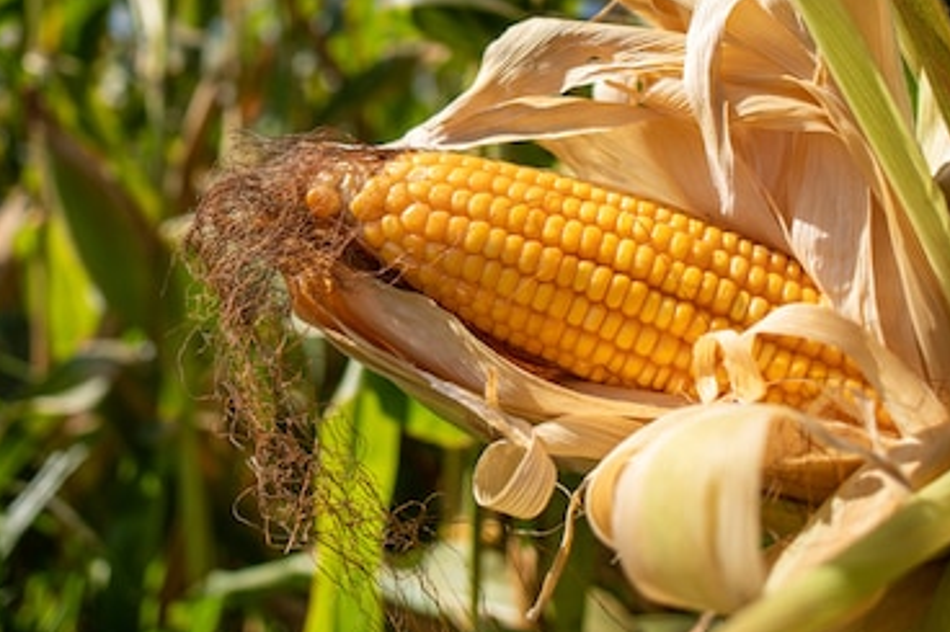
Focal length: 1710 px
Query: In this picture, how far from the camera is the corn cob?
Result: ~18.9 inches.
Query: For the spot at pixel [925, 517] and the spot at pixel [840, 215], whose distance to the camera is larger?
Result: The spot at pixel [840, 215].
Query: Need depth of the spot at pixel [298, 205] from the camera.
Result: ~20.1 inches.
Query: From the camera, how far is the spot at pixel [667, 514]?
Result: ~15.4 inches.
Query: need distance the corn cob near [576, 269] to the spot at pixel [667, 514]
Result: ~4.0 inches.
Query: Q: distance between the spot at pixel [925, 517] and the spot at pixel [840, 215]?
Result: ~4.1 inches.
